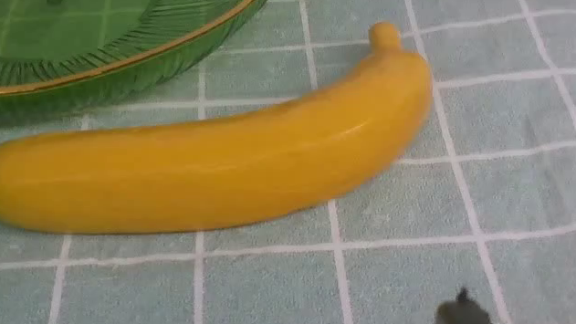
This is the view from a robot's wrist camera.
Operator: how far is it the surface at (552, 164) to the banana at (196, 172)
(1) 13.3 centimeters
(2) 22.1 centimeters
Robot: (1)
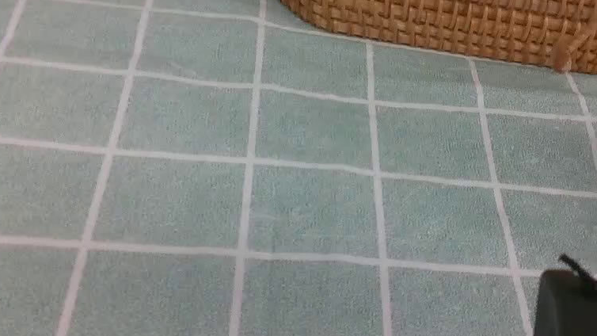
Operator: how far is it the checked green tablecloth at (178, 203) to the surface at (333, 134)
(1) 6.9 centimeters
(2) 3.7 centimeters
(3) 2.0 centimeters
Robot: (1)
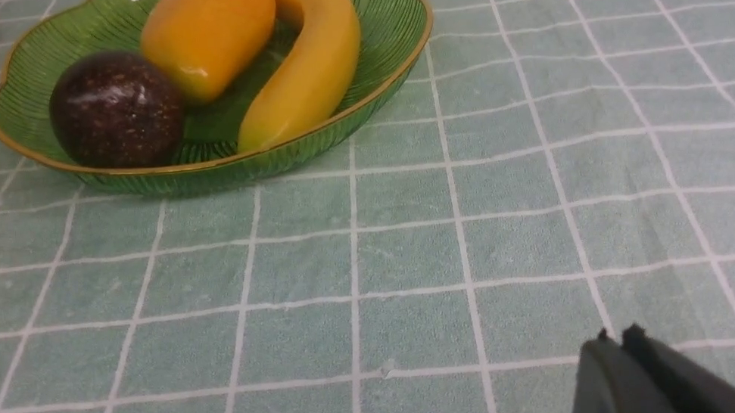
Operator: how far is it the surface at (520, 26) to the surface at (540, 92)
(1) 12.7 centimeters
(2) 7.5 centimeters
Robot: (2)
